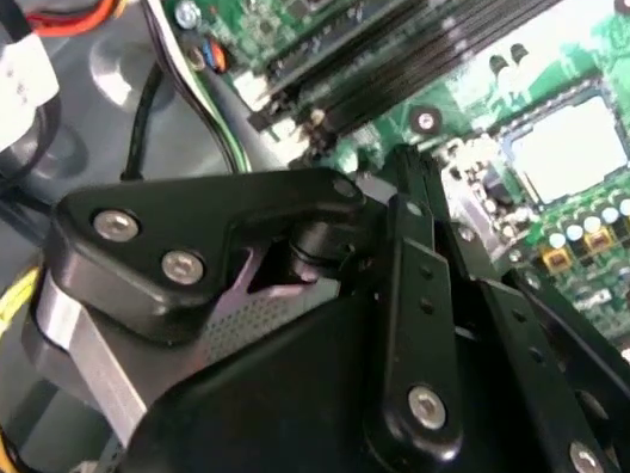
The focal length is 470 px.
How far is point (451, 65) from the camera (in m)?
0.153
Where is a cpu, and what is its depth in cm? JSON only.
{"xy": [574, 151], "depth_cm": 16.9}
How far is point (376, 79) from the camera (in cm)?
15.8
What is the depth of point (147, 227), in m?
0.075
